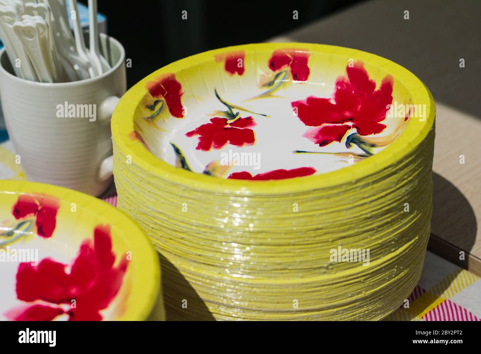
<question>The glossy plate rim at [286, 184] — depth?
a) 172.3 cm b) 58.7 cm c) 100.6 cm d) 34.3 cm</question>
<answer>b</answer>
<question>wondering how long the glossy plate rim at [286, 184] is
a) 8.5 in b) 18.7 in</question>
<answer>a</answer>
